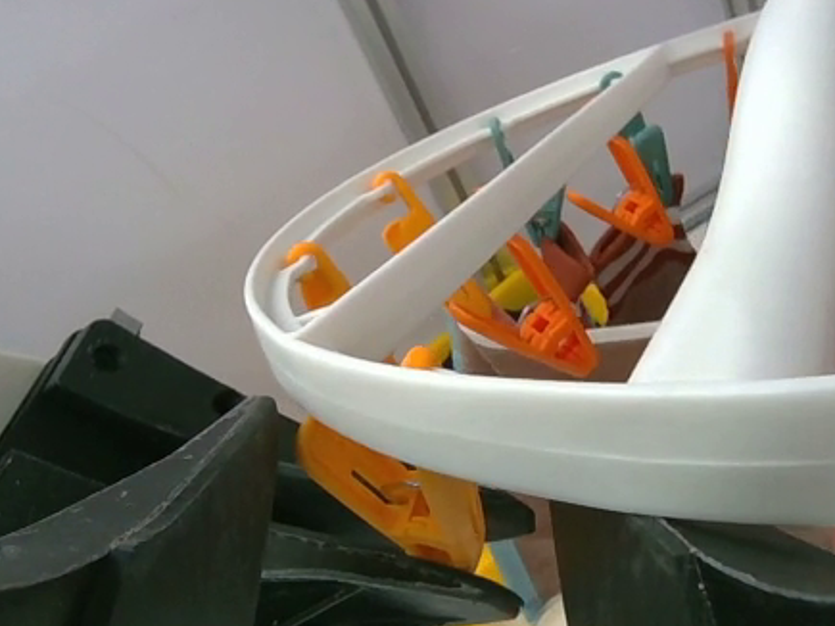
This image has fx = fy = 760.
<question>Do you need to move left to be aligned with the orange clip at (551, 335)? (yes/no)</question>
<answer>no</answer>
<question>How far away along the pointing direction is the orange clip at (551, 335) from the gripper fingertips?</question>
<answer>0.066 m</answer>
